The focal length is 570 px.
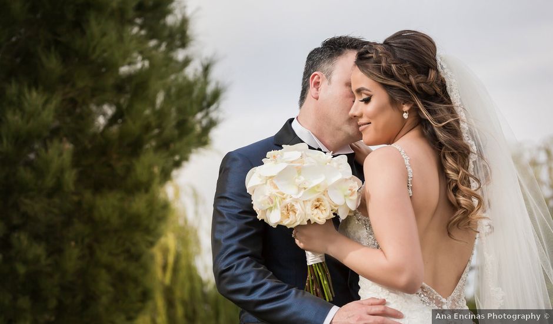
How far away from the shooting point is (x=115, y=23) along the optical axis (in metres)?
5.77

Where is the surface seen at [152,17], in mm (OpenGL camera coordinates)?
(-1423, 1645, -6555)

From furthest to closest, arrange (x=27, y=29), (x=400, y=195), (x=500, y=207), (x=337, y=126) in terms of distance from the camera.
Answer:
1. (x=27, y=29)
2. (x=337, y=126)
3. (x=500, y=207)
4. (x=400, y=195)

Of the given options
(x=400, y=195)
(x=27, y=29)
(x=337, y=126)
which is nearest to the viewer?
(x=400, y=195)

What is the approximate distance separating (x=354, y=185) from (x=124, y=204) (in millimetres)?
3897

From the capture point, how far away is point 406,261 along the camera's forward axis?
202 centimetres

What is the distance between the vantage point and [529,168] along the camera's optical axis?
2.75 meters

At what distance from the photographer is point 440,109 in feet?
7.69

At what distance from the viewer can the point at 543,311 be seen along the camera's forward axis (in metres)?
2.46

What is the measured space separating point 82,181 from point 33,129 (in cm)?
88

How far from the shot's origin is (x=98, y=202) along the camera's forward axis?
5.48 meters

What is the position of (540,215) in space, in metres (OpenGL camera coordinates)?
(1.23, -0.25, -2.66)

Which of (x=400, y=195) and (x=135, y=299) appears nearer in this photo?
(x=400, y=195)

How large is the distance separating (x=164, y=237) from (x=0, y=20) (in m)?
2.70

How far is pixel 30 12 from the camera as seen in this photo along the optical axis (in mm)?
5523

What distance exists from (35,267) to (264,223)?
10.6ft

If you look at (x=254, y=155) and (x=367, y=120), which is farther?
(x=254, y=155)

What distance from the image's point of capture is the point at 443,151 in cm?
228

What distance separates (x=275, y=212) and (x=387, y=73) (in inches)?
28.8

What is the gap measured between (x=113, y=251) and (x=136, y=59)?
6.50 feet

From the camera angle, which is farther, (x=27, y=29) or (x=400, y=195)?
(x=27, y=29)

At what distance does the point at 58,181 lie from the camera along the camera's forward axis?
17.0 feet

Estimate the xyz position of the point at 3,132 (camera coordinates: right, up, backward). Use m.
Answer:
(-2.35, 0.25, -4.92)
